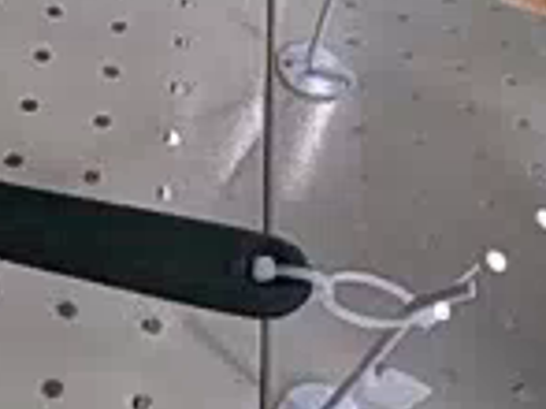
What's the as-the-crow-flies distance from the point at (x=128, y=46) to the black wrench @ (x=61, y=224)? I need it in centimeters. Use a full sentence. The actual distance between the point at (x=128, y=46) and the black wrench @ (x=61, y=224) is close to 19.0 cm.
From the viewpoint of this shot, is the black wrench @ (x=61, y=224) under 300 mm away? Yes.
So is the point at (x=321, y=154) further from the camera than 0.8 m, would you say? No.
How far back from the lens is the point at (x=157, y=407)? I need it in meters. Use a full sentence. The estimated depth of the point at (x=157, y=407) from the camera is 0.253 m.
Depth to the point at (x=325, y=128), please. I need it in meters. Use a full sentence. Seen from the camera, the point at (x=325, y=128) lies at a depth of 0.356 m.
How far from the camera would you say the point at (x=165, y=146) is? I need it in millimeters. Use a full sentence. From where the picture was taken, the point at (x=165, y=146) is about 320 mm away.
